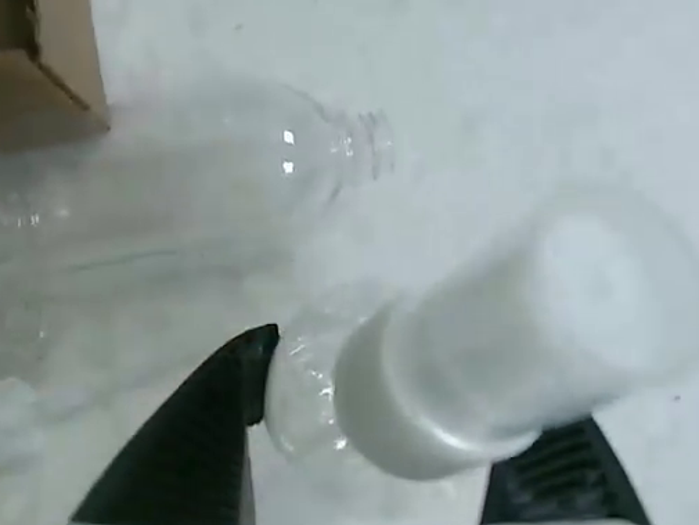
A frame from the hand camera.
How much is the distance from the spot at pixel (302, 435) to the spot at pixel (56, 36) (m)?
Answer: 0.125 meters
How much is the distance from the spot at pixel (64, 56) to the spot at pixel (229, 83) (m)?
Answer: 0.052 meters
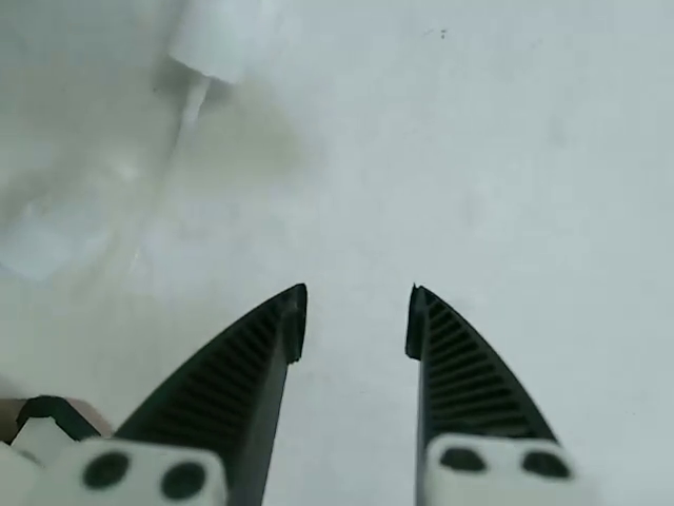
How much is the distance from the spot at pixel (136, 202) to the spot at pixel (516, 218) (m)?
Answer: 0.140 meters
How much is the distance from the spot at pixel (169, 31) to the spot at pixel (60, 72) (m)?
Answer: 0.039 meters
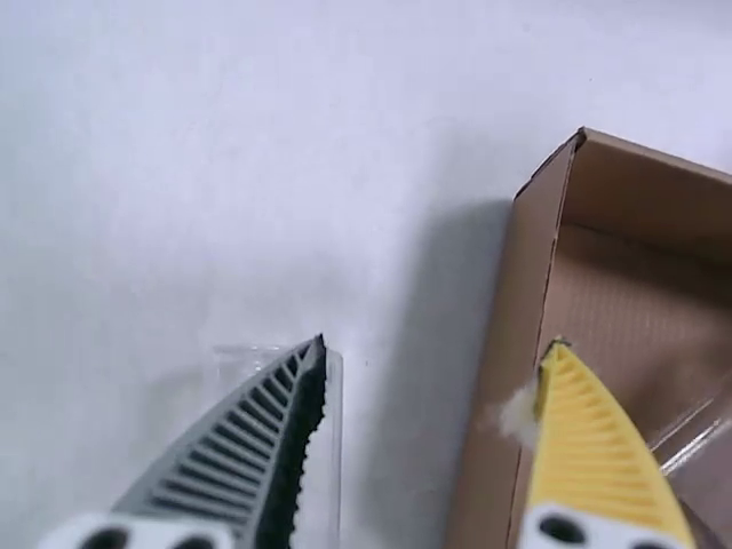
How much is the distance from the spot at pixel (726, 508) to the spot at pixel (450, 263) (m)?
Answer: 0.133 meters
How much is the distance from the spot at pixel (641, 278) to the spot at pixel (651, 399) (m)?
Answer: 0.049 meters
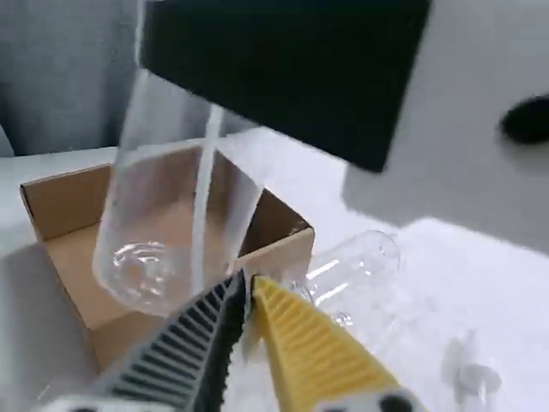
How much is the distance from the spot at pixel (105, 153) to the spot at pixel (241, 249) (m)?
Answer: 0.218 meters
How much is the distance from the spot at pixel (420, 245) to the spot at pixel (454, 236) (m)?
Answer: 0.040 meters
